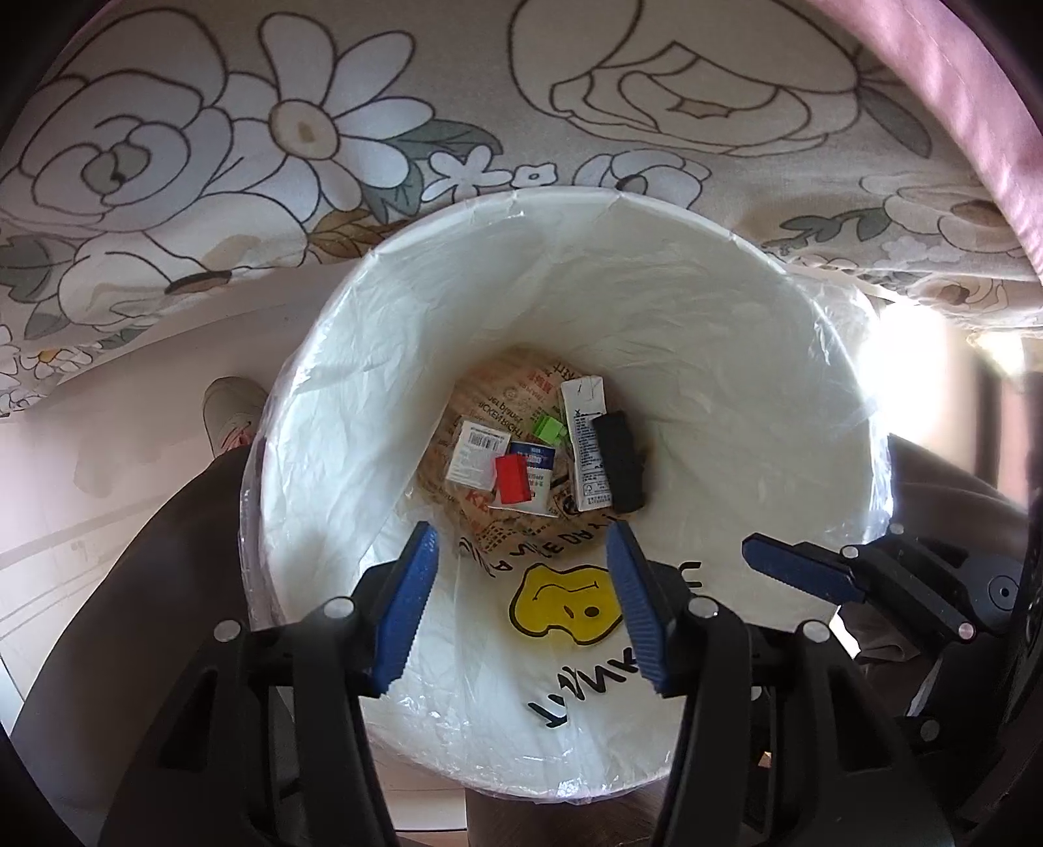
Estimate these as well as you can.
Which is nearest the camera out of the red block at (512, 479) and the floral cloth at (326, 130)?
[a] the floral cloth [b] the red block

a

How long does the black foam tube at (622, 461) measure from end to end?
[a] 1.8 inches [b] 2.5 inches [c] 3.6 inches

c

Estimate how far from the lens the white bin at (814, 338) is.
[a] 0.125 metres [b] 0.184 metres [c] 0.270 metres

a

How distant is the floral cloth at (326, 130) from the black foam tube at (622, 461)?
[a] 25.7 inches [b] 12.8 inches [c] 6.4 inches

b

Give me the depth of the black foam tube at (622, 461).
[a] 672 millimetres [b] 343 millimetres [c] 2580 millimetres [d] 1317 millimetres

b

